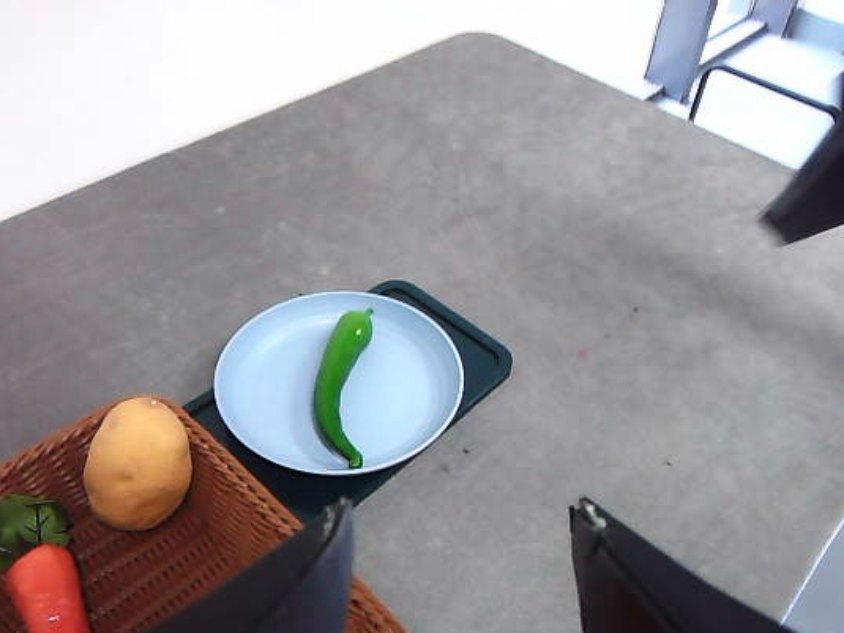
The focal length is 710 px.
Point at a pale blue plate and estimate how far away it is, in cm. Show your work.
Location: (401, 395)
Edges: (213, 383), (463, 383)
Apparent size = 463 - 213 = 250 px
Real size ≈ 20.6 cm
Distance = focal length * real size / apparent size = 710 * 20.6 / 250 = 58.5 cm
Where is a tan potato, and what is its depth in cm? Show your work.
Location: (139, 469)
Edges: (109, 525), (168, 407)
Apparent size = sqrt((168 - 109)^2 + (525 - 407)^2) = 132 px
Real size ≈ 8.4 cm
Distance = focal length * real size / apparent size = 710 * 8.4 / 132 = 45.2 cm
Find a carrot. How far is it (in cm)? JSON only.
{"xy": [44, 588], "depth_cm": 43.2}
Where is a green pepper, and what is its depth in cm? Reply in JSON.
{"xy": [352, 332], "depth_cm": 62.4}
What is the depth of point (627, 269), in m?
0.755
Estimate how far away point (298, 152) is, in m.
0.854
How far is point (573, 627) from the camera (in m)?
0.490
